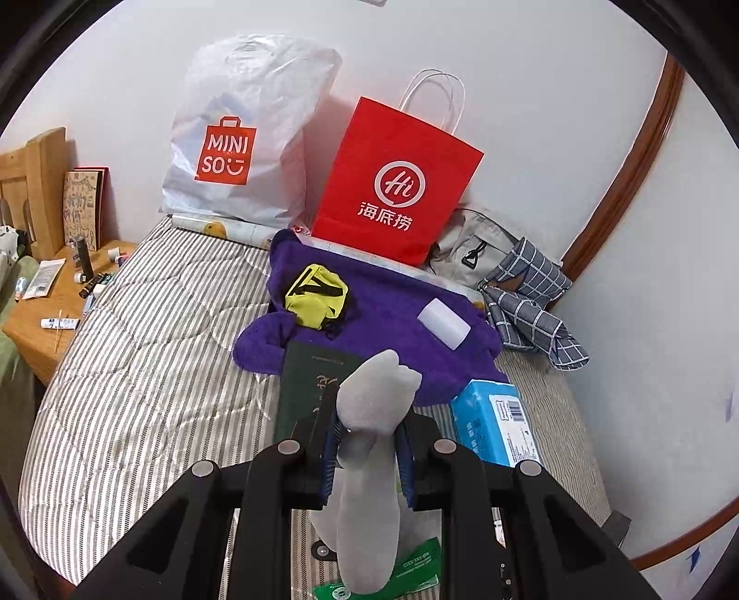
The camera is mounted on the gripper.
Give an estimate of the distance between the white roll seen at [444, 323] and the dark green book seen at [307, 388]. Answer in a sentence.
My estimate is 26.9 cm.
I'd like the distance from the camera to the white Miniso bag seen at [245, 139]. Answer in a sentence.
That's 31.1 cm.
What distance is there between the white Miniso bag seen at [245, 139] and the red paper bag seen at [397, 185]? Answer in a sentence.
That's roughly 25.4 cm.
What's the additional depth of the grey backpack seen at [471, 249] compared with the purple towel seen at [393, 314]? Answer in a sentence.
My estimate is 10.7 cm.
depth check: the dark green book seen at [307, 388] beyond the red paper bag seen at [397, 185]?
Nope.
